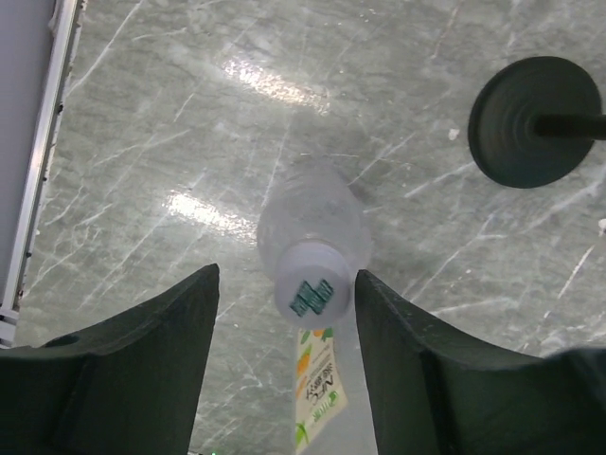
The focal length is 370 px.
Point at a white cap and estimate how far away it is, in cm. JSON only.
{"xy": [312, 294], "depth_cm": 14.0}
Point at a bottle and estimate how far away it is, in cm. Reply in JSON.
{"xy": [314, 244], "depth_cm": 14.7}
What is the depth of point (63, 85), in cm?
31.6
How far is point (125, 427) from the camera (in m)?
0.07
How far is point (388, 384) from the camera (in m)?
0.09
